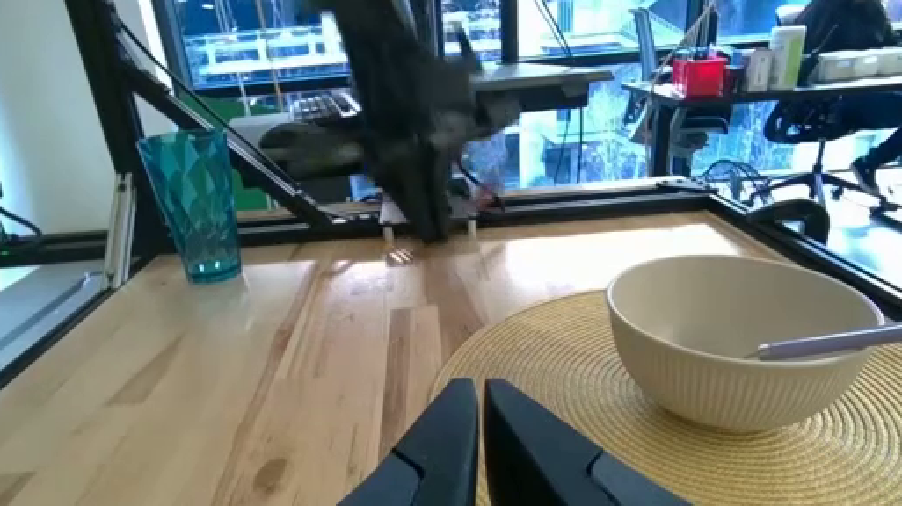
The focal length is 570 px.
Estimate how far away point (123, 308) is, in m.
0.590
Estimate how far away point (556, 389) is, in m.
0.399
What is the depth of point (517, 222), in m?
0.769
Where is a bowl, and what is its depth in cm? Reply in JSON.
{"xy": [698, 308], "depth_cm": 41.3}
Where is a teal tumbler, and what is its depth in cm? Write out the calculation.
Position in the image: (187, 164)
Opposite edges: (180, 133), (211, 282)
Span in pixels = sqrt((211 - 180)^2 + (282 - 133)^2) = 152 px
Actual span ≈ 16.4 cm
Depth = focal length * actual span / span in pixels = 570 * 16.4 / 152 = 61.5 cm
